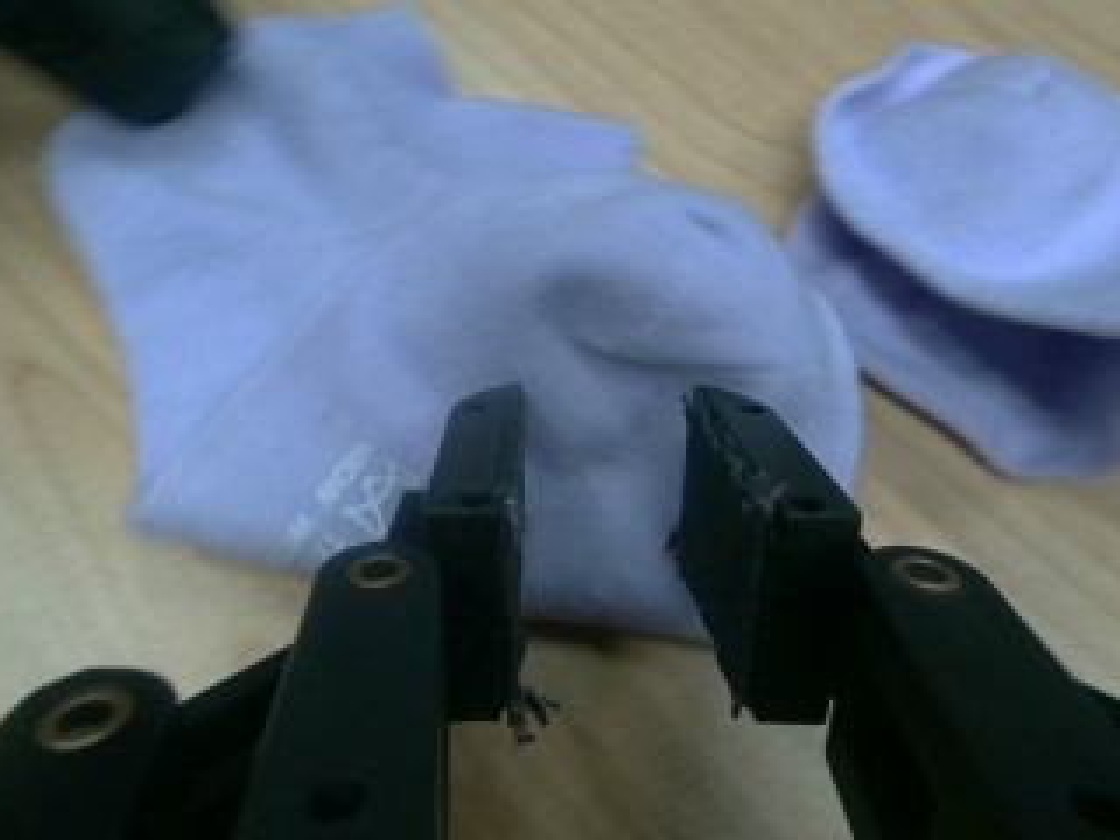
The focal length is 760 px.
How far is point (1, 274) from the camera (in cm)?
12.5
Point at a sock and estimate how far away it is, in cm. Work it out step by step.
Position in the image: (376, 246)
Edge pixels: (73, 236), (856, 389)
Span in the image = √((856 - 73)² + (389 - 236)²) = 798 px
Real span ≈ 12.5 cm
Depth = focal length · real span / span in the image = 760 · 12.5 / 798 = 11.9 cm
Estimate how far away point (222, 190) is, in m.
0.130
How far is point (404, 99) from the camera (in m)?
0.139
